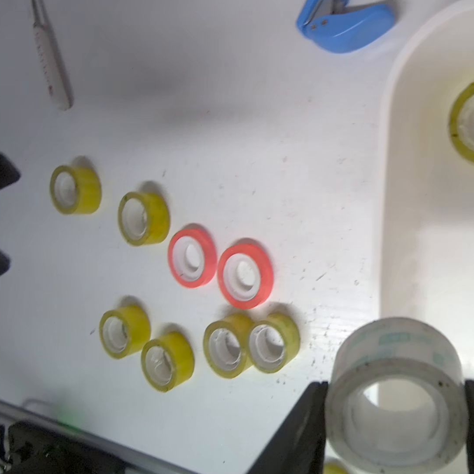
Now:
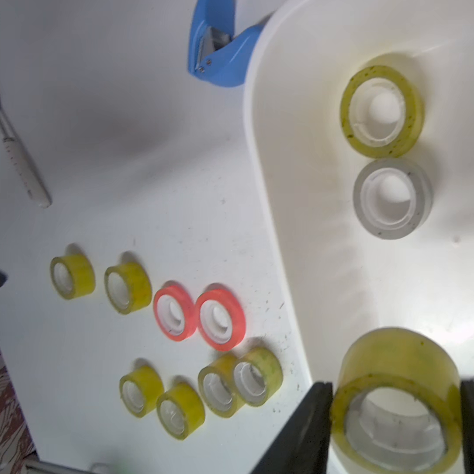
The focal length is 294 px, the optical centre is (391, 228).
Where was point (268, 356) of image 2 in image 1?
[290, 325]
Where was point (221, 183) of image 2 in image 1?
[288, 141]
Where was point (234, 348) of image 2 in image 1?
[252, 308]
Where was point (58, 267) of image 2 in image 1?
[63, 176]
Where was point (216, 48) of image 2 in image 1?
[332, 12]
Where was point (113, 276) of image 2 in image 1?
[133, 202]
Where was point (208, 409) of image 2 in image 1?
[204, 365]
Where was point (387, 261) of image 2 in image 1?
[448, 260]
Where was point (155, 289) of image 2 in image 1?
[175, 228]
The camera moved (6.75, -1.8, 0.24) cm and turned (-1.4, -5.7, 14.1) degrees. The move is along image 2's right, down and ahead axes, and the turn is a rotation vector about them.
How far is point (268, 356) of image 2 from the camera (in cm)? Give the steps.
Match in image 1: (290, 325)
Lens distortion: small, but non-square pixels can throw off triangulation
Depth ≈ 25.7 cm
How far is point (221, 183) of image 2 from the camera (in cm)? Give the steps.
Match in image 1: (288, 141)
Lens distortion: small, but non-square pixels can throw off triangulation
Depth ≈ 24.6 cm
